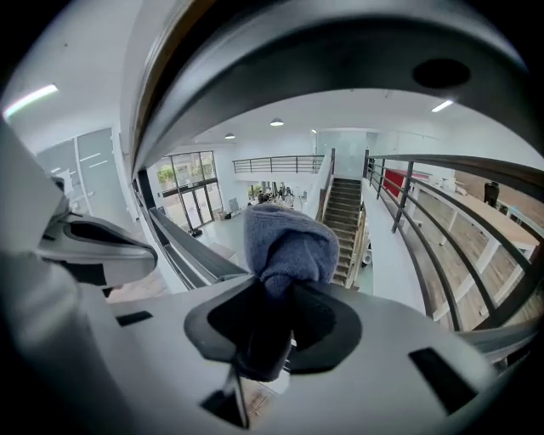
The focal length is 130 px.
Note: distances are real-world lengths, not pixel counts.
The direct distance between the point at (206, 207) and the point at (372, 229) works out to 8.6 m.
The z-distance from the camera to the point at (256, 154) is 7.6 m.
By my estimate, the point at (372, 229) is 2.0 m from the camera.
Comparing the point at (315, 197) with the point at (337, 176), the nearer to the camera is the point at (315, 197).
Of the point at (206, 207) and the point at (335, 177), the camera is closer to the point at (335, 177).
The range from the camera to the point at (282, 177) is 7.1 m.
